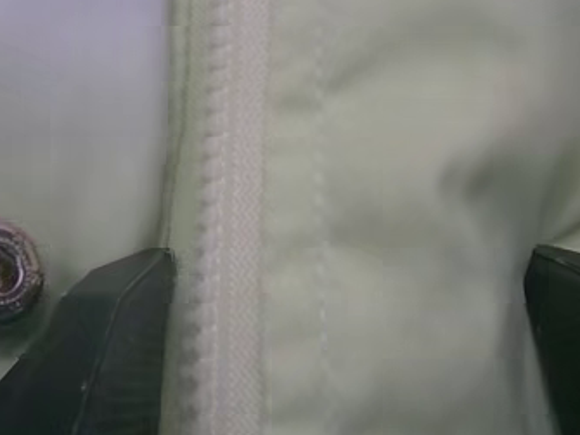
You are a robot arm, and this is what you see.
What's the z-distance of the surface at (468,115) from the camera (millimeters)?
91
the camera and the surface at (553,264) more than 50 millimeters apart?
Yes
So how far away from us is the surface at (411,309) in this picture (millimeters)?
86
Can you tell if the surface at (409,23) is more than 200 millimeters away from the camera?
No
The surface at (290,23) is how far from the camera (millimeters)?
93
